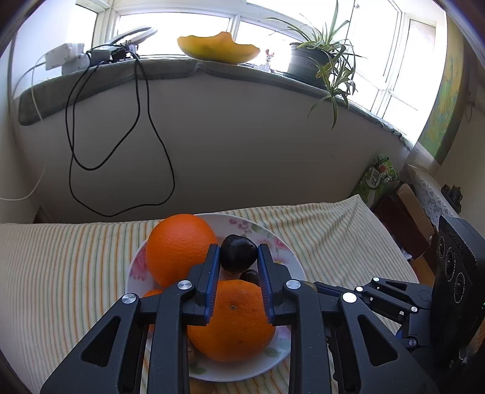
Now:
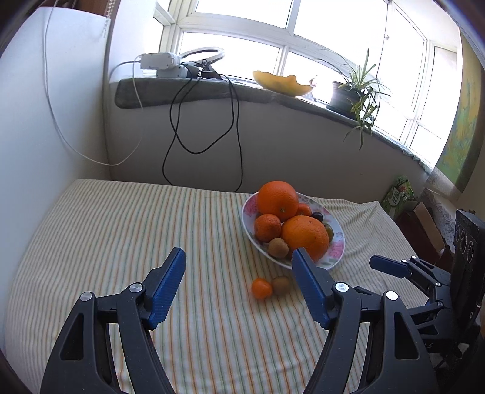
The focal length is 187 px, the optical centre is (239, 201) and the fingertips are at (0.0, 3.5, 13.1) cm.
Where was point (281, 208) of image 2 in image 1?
[178, 272]
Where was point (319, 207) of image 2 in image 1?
[266, 236]
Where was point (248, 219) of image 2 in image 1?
[141, 284]
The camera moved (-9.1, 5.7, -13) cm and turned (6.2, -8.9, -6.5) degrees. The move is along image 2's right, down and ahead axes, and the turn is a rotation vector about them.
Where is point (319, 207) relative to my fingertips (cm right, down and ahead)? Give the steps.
Match in image 1: (266, 236)
Lens distortion: small
With the camera's turn undone = (266, 236) rotated by (-6.2, 8.9, 6.5) degrees = (292, 264)
Shift in y = 264 - 207 = 57 px
Pixels from centre = 264 - 201 = 63 px
Depth = (focal length * move down - pixels from centre * move ahead) / shift = (187 * 5.7 - 63 * (-13)) / 57 = (1065.9 - (-819)) / 57 = 1884.9 / 57 = 33.1 cm
Right of the camera ≈ 15.2 cm
Down from the camera ≈ 1.2 cm
Offset = (right, down, depth) - fingertips = (15.2, 1.2, 33.1) - (0.0, 3.5, 13.1) = (15.2, -2.3, 20.0) cm
Would closing now pinch that exact spot? no
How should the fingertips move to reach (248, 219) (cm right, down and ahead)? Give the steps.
Match in image 1: (141, 284)
Lens distortion: too large to triangulate
Estimated depth ≈ 27.1 cm
Right of the camera = (x - centre x) * depth / focal length = (248 - 239) * 27.1 / 187 = 1.3 cm
Down from the camera = (y - centre y) * depth / focal length = (219 - 201) * 27.1 / 187 = 2.6 cm
Offset = (right, down, depth) - fingertips = (1.3, 2.6, 27.1) - (0.0, 3.5, 13.1) = (1.3, -0.9, 14.0) cm
Would closing now pinch that exact spot? no
